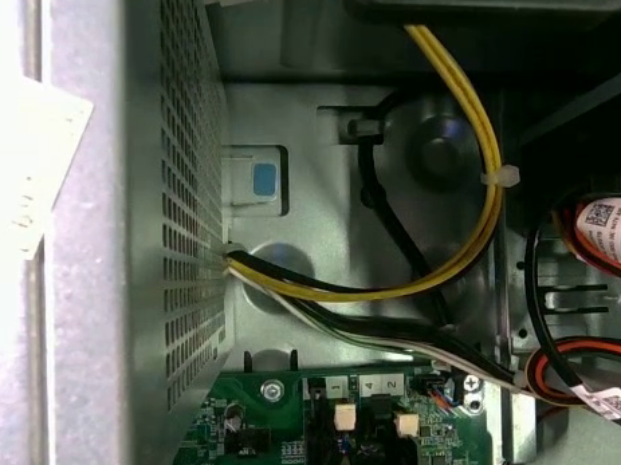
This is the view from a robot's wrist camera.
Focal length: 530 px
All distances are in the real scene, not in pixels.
Q: What's the straight distance from point [487, 452] over to point [260, 122]? Roughly is fine.
A: 15 centimetres
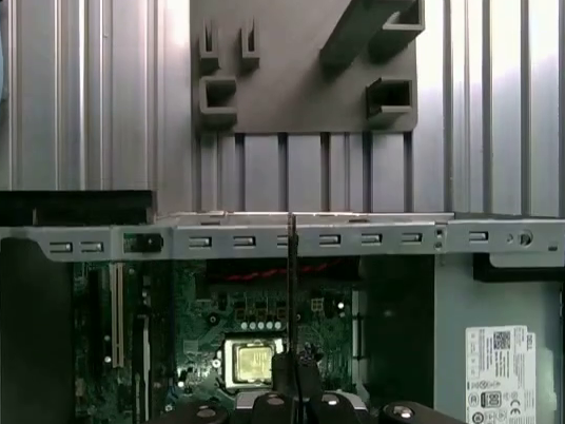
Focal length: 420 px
Q: What's the straight distance from point [151, 59] over to point [233, 377]? Roughly is fine.
A: 29 centimetres
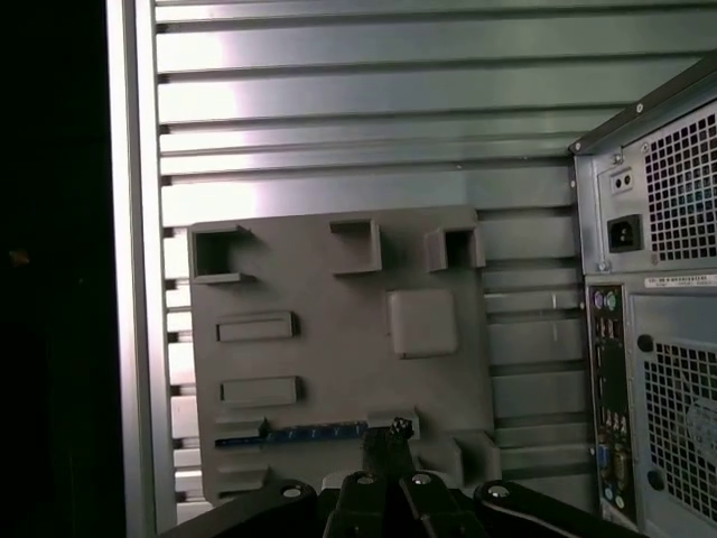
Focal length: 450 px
Q: What's the straight distance from point [352, 189] over to point [224, 352]? Roughly is fine.
A: 15 centimetres
